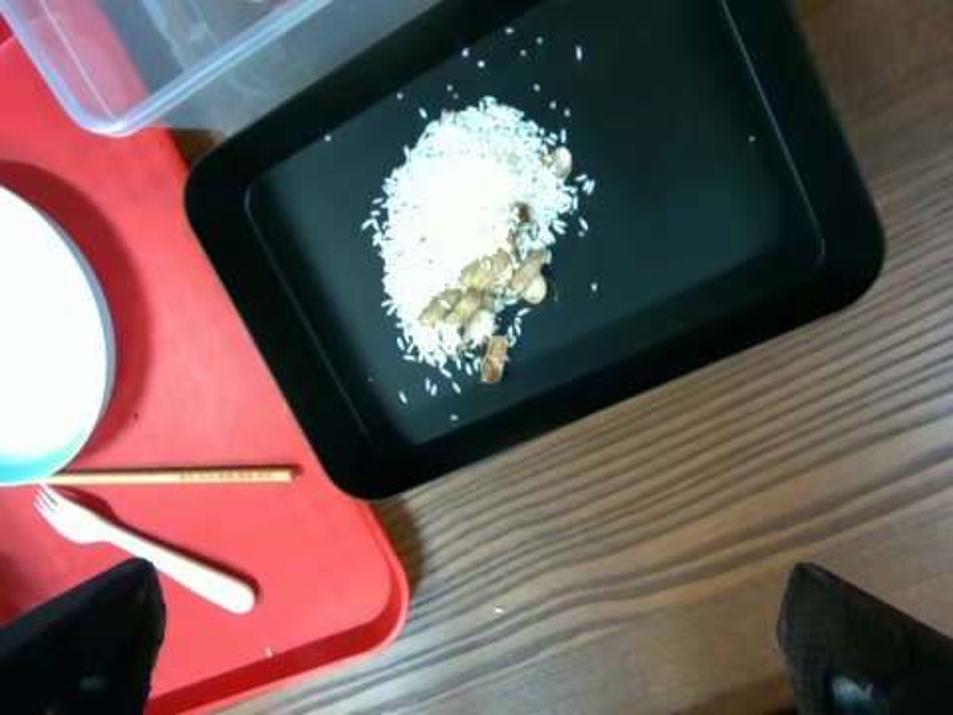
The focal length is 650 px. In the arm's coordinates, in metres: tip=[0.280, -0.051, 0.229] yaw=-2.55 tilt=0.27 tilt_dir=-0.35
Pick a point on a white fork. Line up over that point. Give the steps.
White fork: at (76, 523)
Going straight down, the gripper lands at: (548, 330)
Gap right in the picture ≈ -0.293 m
Gap up in the picture ≈ -0.135 m
Picture right, in the arm's axes = (cos(yaw), sin(yaw)) = (cos(-2.55), sin(-2.55)) = (-0.830, -0.558)
Picture up, in the arm's axes = (-sin(yaw), cos(yaw)) = (0.558, -0.830)
Move = gap right * picture right + gap up * picture up = -0.293 * (-0.830, -0.558) + (-0.135) * (0.558, -0.830) = (0.168, 0.276) m
Target = tip + move = (0.280, -0.051) + (0.168, 0.276) = (0.448, 0.225) m
Length of the move = sqrt(0.168^2 + 0.276^2) = 0.323 m
Lined up already (within 0.02 m)? 0.323 >= 0.02, so no
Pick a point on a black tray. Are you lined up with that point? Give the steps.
Black tray: at (729, 249)
Going straight down, the gripper lands at: (548, 330)
Gap right in the picture ≈ 0.082 m
Gap up in the picture ≈ 0.041 m
Picture right, in the arm's axes = (cos(yaw), sin(yaw)) = (cos(-2.55), sin(-2.55)) = (-0.830, -0.558)
Picture up, in the arm's axes = (-sin(yaw), cos(yaw)) = (0.558, -0.830)
Move = gap right * picture right + gap up * picture up = 0.082 * (-0.830, -0.558) + 0.041 * (0.558, -0.830) = (-0.045, -0.080) m
Target = tip + move = (0.280, -0.051) + (-0.045, -0.080) = (0.235, -0.131) m
Length of the move = sqrt((-0.045)^2 + (-0.080)^2) = 0.092 m
Lined up (within 0.02 m)? 0.092 >= 0.02, so no
